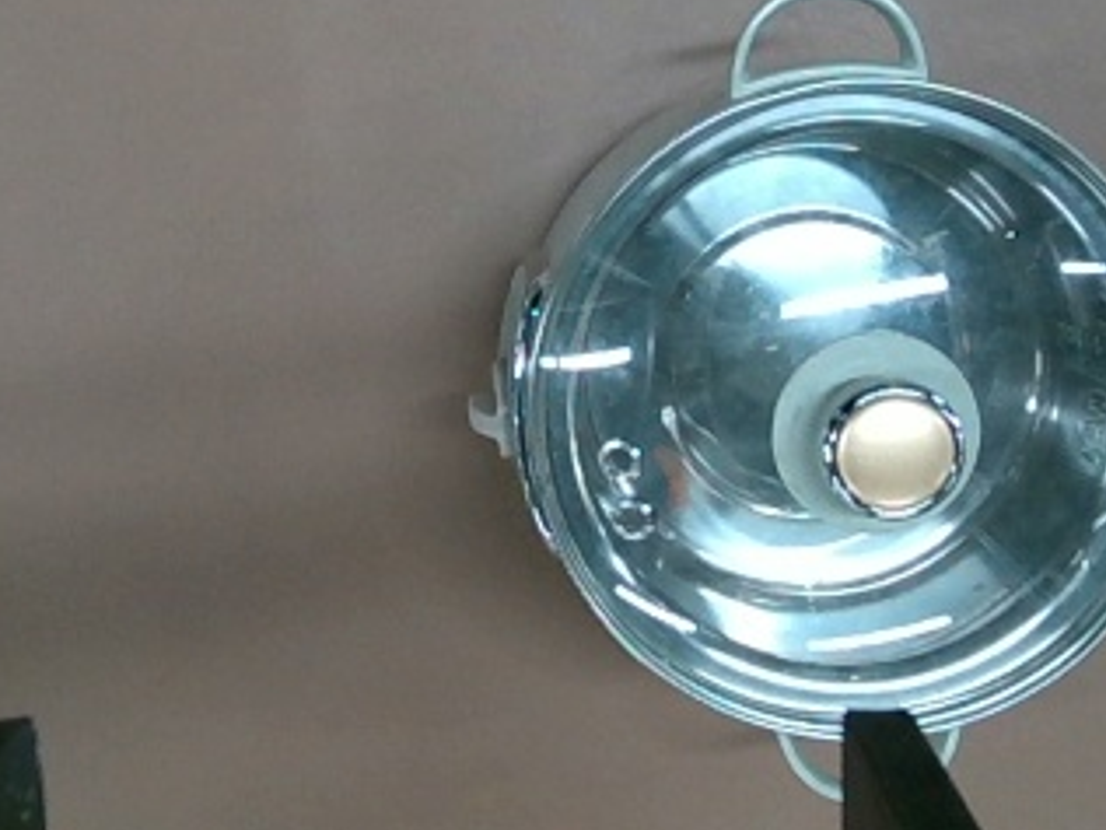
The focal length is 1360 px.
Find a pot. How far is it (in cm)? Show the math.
Location: (841, 404)
Endpoints: (615, 636), (1087, 163)
Size in pixels = sqrt((1087 - 615)^2 + (636 - 163)^2) = 668 px
True size ≈ 23.9 cm
Distance from the camera = focal length * true size / size in pixels = 1360 * 23.9 / 668 = 48.7 cm
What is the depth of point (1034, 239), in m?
0.517
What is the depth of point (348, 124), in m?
0.613
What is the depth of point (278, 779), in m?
0.639
